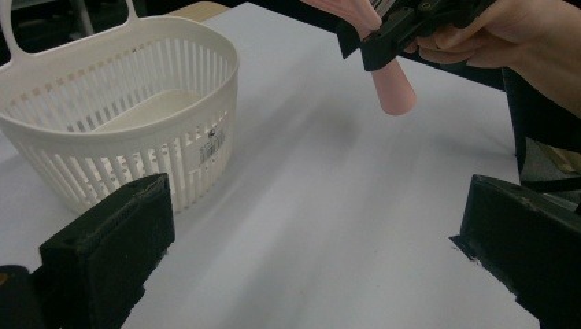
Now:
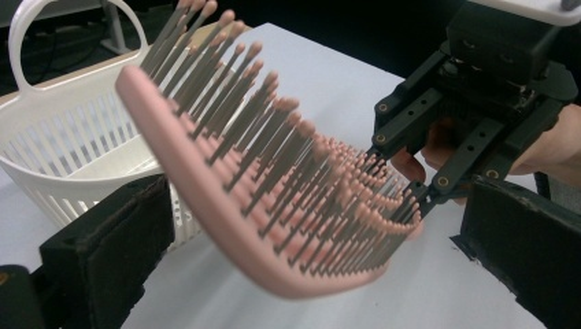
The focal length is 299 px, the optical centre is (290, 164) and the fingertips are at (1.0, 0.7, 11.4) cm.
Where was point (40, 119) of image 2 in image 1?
[34, 87]
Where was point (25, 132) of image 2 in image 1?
[20, 99]
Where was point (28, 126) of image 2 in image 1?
[22, 94]
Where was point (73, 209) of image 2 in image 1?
[80, 168]
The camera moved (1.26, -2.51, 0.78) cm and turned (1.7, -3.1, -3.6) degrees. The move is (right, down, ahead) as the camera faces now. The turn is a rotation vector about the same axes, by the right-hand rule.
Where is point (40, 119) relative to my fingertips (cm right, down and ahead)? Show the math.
In image 1: (34, 87)
Lens distortion: small
Without the rotation = (34, 87) rotated by (-1.7, 3.1, 3.6) degrees = (67, 85)
Disparity in y = 85 - 119 = -34 px
Pixels from centre = 85 - 164 = -79 px
Depth = (focal length * move down - pixels from centre * move ahead) / disparity = (299 * (-2.51) - (-79) * 0.78) / (-34) = (-750.49 - (-61.62)) / (-34) = -688.87 / (-34) = 20.3 cm
Right of the camera ~ -17.2 cm
Down from the camera ~ -3.1 cm
Offset = (right, down, depth) - fingertips = (-17.2, -3.1, 20.3) - (1.0, 0.7, 11.4) = (-18.2, -3.8, 8.9) cm
If I closed now, would that point be between the fingertips? no
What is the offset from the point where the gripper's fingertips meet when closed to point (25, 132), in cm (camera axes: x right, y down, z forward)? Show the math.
In image 1: (20, 99)
Lens distortion: small
Without the rotation = (20, 99) rotated by (-1.7, 3.1, 3.6) degrees = (54, 95)
Disparity in y = 95 - 132 = -37 px
Pixels from centre = 95 - 164 = -69 px
Depth = (focal length * move down - pixels from centre * move ahead) / disparity = (299 * (-2.51) - (-69) * 0.78) / (-37) = (-750.49 - (-53.82)) / (-37) = -696.67 / (-37) = 18.8 cm
Right of the camera ~ -16.9 cm
Down from the camera ~ -2.1 cm
Offset = (right, down, depth) - fingertips = (-16.9, -2.1, 18.8) - (1.0, 0.7, 11.4) = (-17.9, -2.8, 7.4) cm
If I closed now, would that point be between the fingertips? no
